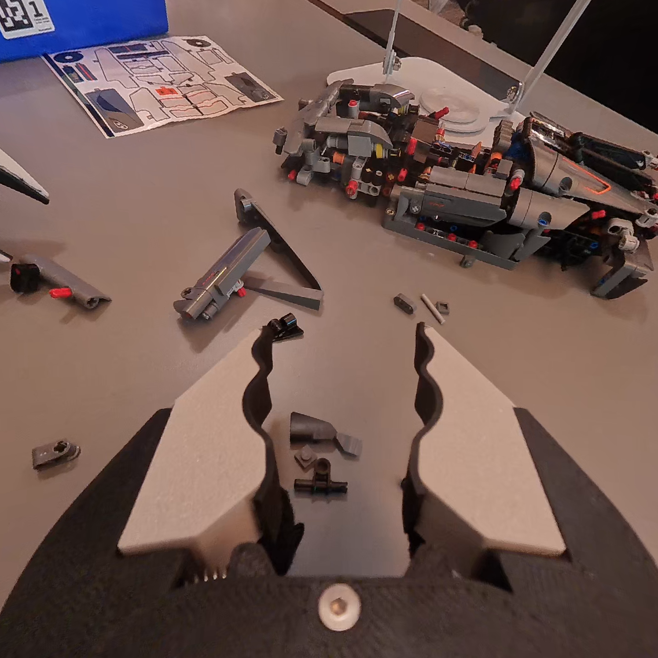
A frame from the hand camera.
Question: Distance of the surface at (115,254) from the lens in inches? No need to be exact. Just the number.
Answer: 9

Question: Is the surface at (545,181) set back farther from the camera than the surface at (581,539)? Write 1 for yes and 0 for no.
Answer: 1

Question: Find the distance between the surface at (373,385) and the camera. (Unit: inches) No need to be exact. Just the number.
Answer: 8

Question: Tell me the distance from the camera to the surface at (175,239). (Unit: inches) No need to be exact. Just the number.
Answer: 9

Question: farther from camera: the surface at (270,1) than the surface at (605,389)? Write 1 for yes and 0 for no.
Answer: 1

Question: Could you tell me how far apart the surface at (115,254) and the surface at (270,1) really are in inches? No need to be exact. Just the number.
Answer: 19

